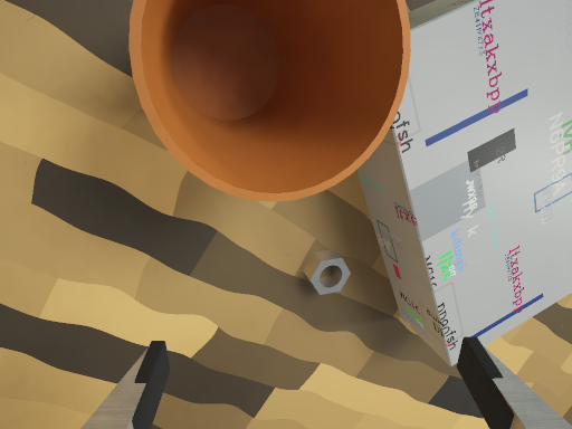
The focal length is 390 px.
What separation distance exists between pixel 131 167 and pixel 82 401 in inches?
6.14

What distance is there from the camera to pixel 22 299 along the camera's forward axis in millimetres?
213

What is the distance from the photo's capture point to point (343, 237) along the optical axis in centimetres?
26.7

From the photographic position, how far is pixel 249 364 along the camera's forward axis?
0.278m

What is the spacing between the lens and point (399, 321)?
0.312 meters

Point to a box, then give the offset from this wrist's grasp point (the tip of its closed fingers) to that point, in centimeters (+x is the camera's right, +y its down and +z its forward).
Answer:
(478, 170), offset (9.4, -7.4, 7.0)

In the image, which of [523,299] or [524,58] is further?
[523,299]

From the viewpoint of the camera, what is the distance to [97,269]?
220mm

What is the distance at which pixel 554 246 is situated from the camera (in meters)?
0.251

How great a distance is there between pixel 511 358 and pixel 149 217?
0.365m

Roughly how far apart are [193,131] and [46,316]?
15.0 centimetres

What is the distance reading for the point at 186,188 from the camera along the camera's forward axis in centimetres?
22.1

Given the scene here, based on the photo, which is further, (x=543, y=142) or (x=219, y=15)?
(x=543, y=142)

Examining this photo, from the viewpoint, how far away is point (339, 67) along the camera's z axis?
6.40 inches

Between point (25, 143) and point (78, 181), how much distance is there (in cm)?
2.9

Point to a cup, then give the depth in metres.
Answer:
(270, 87), 0.213 metres

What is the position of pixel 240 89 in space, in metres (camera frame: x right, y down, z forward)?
(-0.024, -0.067, 0.208)

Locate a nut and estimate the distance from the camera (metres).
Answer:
(330, 279), 0.268 metres

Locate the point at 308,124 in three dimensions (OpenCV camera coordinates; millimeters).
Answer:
(10, -40, 173)

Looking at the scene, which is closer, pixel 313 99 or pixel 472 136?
pixel 313 99
